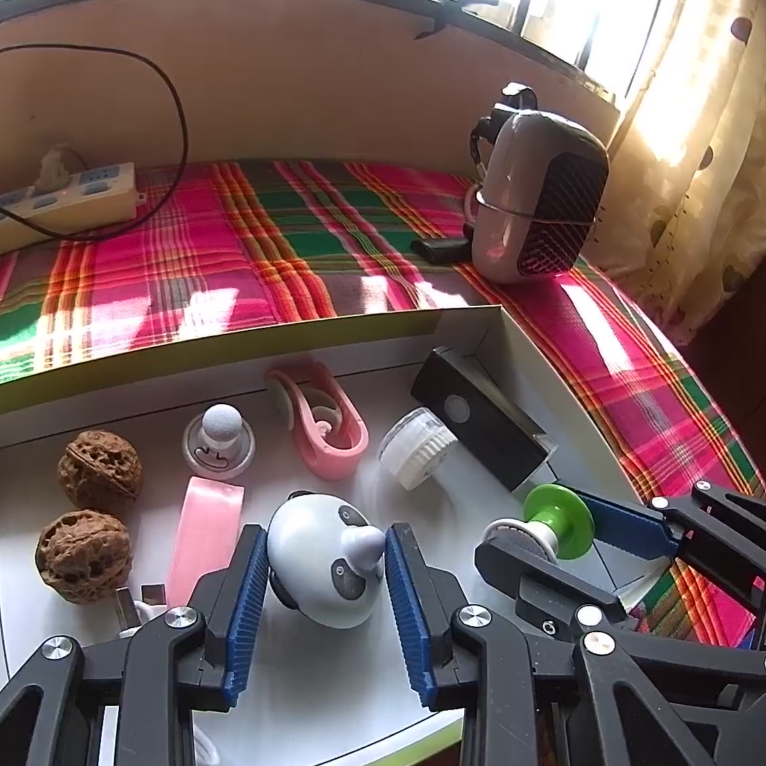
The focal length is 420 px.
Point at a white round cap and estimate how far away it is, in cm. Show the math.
Pixel: (418, 447)
Edges: (389, 473), (441, 421)
Apparent size = √((441 − 389)² + (473 − 421)²) = 74 px
Real size ≈ 2.6 cm
Distance = focal length × real size / apparent size = 420 × 2.6 / 74 = 14.8 cm
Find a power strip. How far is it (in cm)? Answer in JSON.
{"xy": [39, 208], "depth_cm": 22.1}
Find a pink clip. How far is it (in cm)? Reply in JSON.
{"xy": [325, 420], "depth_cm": 15.6}
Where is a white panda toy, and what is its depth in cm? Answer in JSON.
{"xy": [319, 553], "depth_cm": 11.1}
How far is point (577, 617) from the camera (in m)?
0.085
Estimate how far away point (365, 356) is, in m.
0.184
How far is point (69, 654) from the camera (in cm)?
6.1
